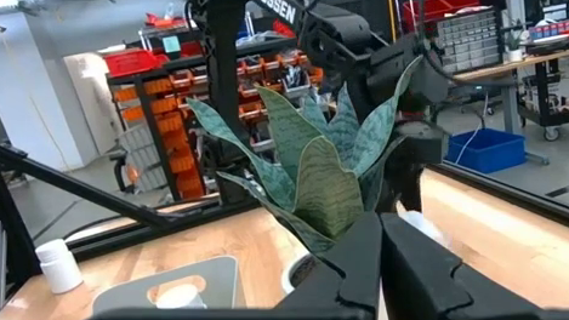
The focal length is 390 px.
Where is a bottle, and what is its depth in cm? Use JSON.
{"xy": [60, 267], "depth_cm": 56.3}
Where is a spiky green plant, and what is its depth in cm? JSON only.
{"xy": [320, 184], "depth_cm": 25.9}
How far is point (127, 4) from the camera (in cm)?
457.1
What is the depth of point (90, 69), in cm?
467.0
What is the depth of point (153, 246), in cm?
66.7
